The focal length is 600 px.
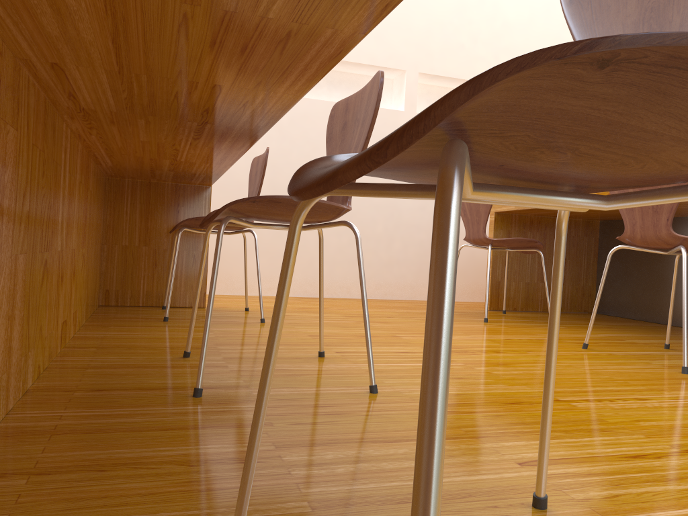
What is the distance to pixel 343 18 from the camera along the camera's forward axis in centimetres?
68

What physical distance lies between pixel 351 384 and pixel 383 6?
87 cm

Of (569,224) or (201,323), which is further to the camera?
(569,224)

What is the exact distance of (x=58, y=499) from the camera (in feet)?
2.17

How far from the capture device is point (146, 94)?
1.08 m

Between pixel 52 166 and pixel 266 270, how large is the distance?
233 cm

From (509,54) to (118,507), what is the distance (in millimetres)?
4001

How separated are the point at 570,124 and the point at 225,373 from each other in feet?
3.81

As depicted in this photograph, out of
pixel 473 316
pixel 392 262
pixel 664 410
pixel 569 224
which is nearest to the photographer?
pixel 664 410

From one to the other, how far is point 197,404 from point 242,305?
1.87m

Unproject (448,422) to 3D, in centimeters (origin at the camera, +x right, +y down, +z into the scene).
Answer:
(18, 29, 105)

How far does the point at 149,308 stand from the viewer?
101 inches

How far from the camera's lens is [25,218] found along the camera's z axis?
103 centimetres

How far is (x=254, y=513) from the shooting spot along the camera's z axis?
2.14ft

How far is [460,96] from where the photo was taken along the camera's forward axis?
0.87 ft

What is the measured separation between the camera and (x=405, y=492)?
73 cm

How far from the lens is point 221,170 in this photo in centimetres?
213

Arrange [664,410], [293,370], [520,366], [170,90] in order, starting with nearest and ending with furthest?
[170,90] → [664,410] → [293,370] → [520,366]

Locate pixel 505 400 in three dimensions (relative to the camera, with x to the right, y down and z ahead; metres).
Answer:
(0.34, 0.30, 1.24)

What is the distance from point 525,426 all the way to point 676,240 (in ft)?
3.46

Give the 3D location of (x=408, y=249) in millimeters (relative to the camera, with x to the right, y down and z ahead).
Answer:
(418, -54, 3842)

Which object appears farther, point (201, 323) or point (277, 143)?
point (277, 143)

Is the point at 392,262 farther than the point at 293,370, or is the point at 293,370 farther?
the point at 392,262
